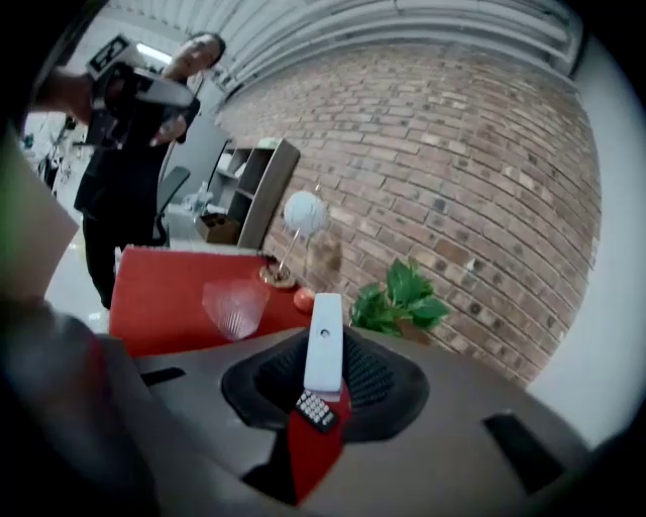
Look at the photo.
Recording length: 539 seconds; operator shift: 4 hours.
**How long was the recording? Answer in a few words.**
539 seconds

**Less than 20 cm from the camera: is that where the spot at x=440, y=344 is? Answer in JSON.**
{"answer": false}

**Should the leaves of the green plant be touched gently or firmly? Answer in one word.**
Gently

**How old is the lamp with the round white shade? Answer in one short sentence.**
The photo can't tell me how old the lamp is.

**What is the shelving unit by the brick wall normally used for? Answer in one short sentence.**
It is normally used for storing and organising things.

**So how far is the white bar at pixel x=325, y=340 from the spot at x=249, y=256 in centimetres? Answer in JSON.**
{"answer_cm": 69}

